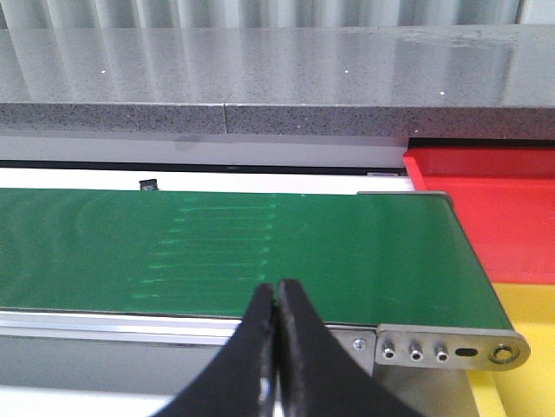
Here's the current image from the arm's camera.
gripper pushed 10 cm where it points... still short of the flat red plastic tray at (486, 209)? yes
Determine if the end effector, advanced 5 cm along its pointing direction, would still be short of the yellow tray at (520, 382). yes
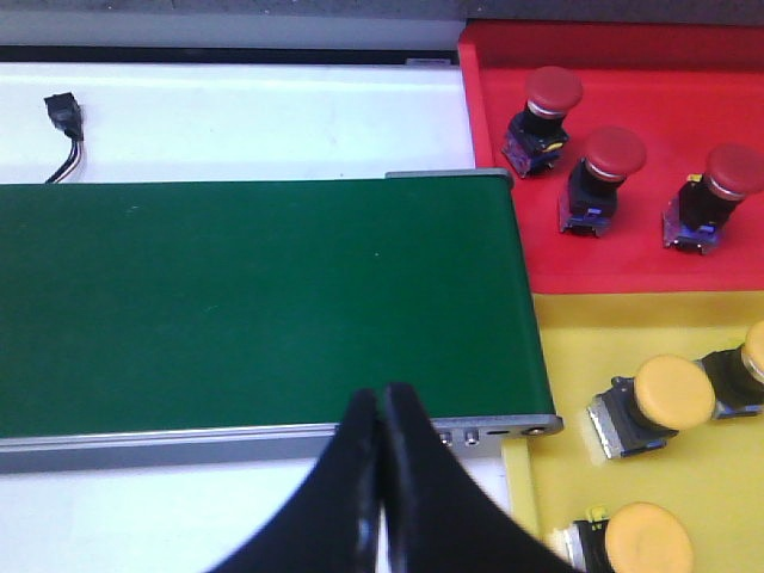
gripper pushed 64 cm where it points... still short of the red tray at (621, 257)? no
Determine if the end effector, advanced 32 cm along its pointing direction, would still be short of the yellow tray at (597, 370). no
